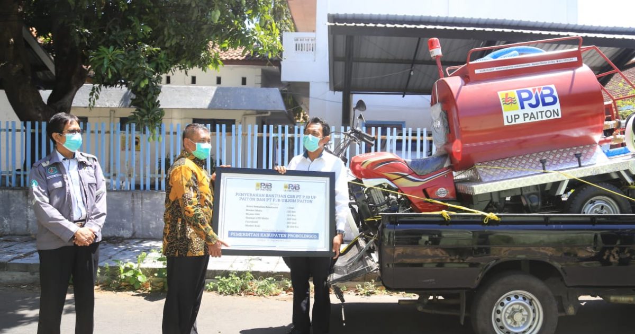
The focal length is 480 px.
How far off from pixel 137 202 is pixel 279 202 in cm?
516

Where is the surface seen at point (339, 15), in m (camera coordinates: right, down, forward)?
(0.46, -3.15, 10.06)

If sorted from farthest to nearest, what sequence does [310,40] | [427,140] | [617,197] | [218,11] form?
[310,40] → [427,140] → [218,11] → [617,197]

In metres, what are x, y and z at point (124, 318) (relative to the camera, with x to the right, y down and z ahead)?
(-1.93, 1.51, 4.83)

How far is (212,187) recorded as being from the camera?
379 centimetres

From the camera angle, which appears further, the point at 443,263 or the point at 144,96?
the point at 144,96

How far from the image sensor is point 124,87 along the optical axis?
1458 centimetres

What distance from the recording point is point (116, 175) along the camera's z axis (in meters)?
8.31

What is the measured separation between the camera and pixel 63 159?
141 inches

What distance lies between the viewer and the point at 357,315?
496 centimetres

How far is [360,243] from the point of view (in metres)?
4.55

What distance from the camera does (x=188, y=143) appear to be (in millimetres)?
3486

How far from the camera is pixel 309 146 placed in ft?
13.1

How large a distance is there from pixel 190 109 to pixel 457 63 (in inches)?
300

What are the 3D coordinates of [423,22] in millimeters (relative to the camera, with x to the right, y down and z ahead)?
(2366, -3244, 10852)

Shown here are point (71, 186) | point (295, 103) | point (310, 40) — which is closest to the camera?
point (71, 186)

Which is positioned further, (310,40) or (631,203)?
(310,40)

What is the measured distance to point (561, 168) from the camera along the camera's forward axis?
468cm

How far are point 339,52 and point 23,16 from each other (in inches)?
246

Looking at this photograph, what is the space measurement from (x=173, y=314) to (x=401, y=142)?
562 centimetres

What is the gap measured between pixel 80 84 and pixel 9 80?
1.18m

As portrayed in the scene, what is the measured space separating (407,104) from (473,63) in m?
10.0

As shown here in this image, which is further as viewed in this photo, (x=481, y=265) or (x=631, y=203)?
(x=631, y=203)
